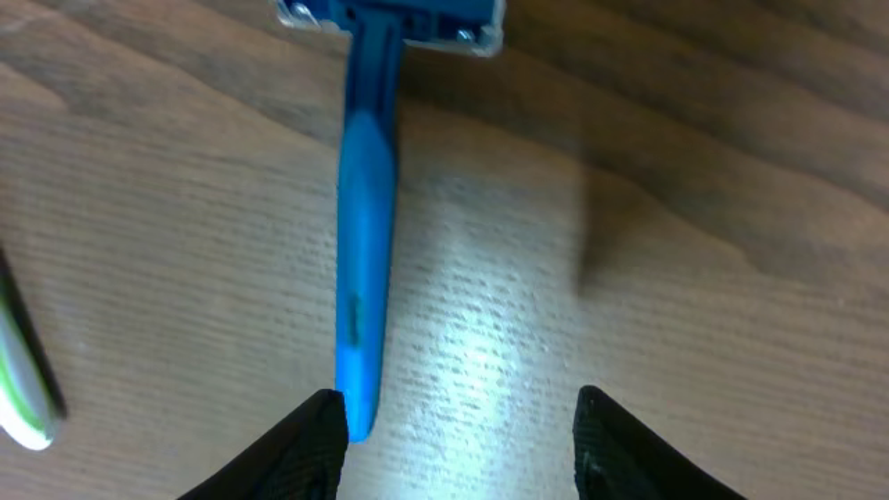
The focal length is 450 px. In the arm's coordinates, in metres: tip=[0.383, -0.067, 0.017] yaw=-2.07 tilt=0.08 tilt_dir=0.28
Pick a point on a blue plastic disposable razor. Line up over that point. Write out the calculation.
Blue plastic disposable razor: at (452, 25)
Going straight down, the gripper lands at: (449, 338)
Gap right in the picture: about 0.000 m
Gap up in the picture: about 0.074 m
Picture right, in the arm's axes = (cos(yaw), sin(yaw)) = (cos(-2.07), sin(-2.07)) = (-0.479, -0.878)
Picture up, in the arm's axes = (-sin(yaw), cos(yaw)) = (0.878, -0.479)
Move = gap right * picture right + gap up * picture up = 0.000 * (-0.479, -0.878) + 0.074 * (0.878, -0.479) = (0.065, -0.035) m
Goal = tip + move = (0.383, -0.067) + (0.065, -0.035) = (0.448, -0.102) m
Length of the move = sqrt(0.065^2 + (-0.035)^2) = 0.074 m
Lined up to begin with (within 0.02 m)? 0.074 >= 0.02, so no
